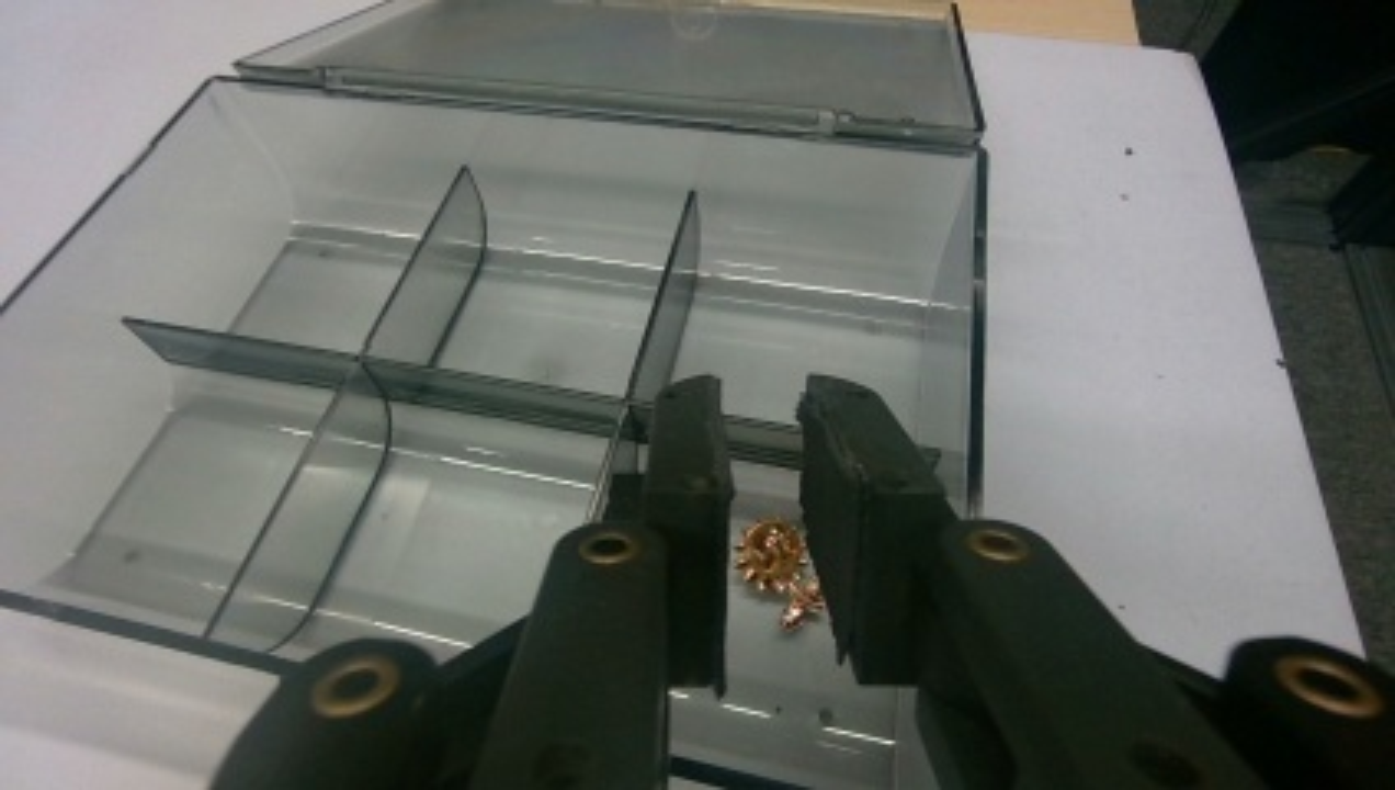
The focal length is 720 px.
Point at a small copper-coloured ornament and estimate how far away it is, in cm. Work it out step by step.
Location: (771, 554)
Edges: (757, 584), (789, 520)
Size in the image = sqrt((789 - 757)^2 + (584 - 520)^2) = 72 px
Actual size ≈ 1.5 cm
Distance = focal length * actual size / size in the image = 720 * 1.5 / 72 = 15.0 cm
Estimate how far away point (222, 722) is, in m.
0.140
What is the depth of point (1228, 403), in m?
0.165
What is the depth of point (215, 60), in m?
0.267
